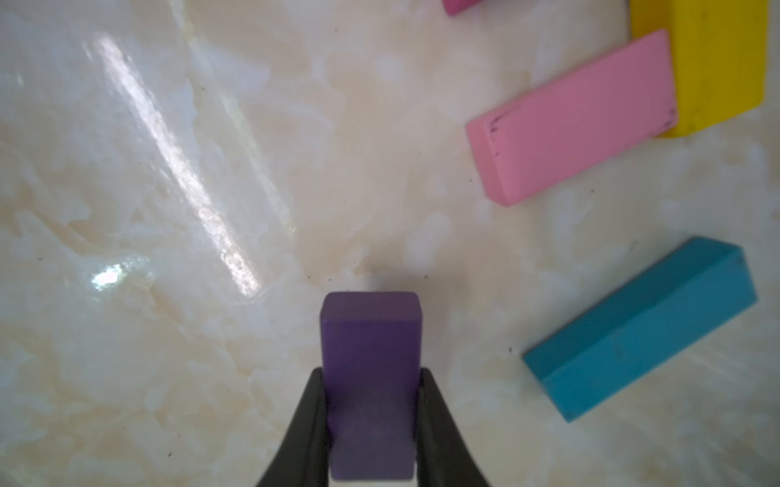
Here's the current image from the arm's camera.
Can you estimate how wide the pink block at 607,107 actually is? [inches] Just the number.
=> 1.2
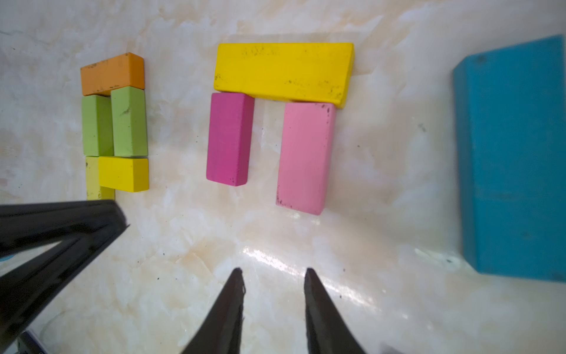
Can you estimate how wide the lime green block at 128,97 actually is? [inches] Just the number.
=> 1.2
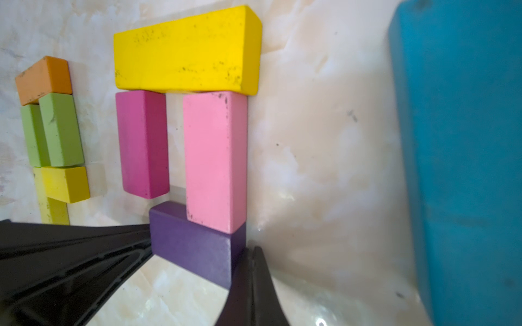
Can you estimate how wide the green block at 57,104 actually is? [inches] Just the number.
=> 1.2
